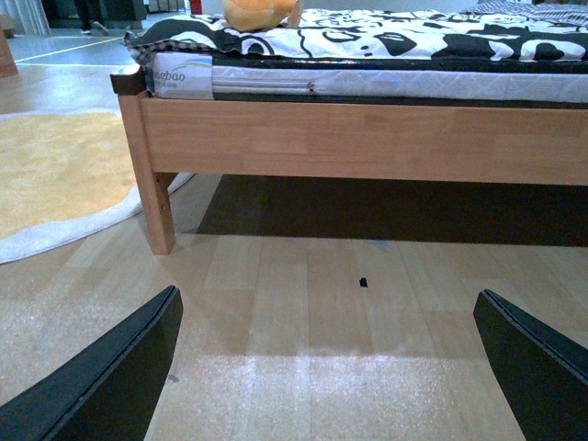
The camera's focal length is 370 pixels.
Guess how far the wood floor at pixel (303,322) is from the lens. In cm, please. 77.7 centimetres
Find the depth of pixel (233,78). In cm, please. 73.0 centimetres
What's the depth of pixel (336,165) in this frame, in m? 0.798 metres
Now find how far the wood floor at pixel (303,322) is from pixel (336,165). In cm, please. 34.3 centimetres
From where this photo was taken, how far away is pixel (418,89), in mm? 726 millimetres
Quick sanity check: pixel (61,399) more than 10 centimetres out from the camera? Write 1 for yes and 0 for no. 0
